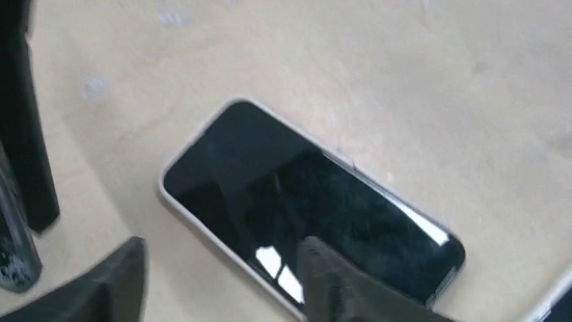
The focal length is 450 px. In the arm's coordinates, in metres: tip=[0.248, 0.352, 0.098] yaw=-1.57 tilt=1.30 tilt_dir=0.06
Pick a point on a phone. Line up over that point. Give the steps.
Phone: pixel (308, 217)
Spot straight below the gripper: (260, 295)
Gap right in the image ≈ 0.026 m
Gap up in the image ≈ 0.035 m
Image right, in the arm's axes = (cos(yaw), sin(yaw)) = (cos(-1.57), sin(-1.57)) = (0.001, -1.000)
Image up, in the arm's axes = (-sin(yaw), cos(yaw)) = (1.000, 0.001)
Move = gap right * image right + gap up * image up = 0.026 * (0.001, -1.000) + 0.035 * (1.000, 0.001) = (0.035, -0.026) m
Target = tip + move = (0.248, 0.352) + (0.035, -0.026) = (0.283, 0.326) m
Length of the move = sqrt(0.035^2 + (-0.026)^2) = 0.044 m
Lined up before the move (within 0.02 m)? 0.044 >= 0.02, so no
